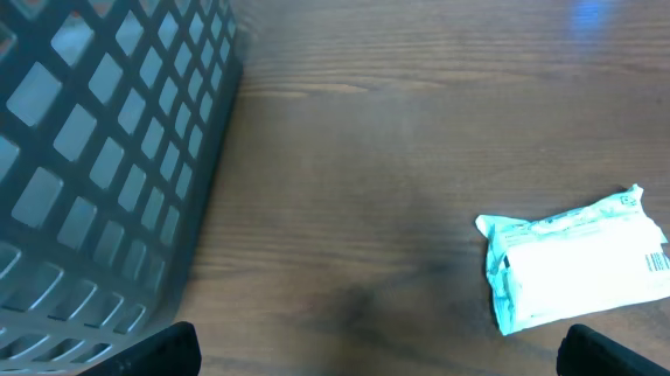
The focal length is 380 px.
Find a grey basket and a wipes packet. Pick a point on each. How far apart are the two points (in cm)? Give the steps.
Grey basket: pixel (120, 69), depth ≈ 19.9 cm
Wipes packet: pixel (577, 263), depth ≈ 23.9 cm
Gap across the image ≈ 28.4 cm
Depth gap = 23.9 - 19.9 = 4.0 cm
Straight-line distance = √(gap across the image² + depth gap²) = √(28.4² + 4.0²) = 28.7 cm
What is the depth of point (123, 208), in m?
0.204
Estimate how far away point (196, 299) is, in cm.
27.9
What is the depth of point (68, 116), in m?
0.166
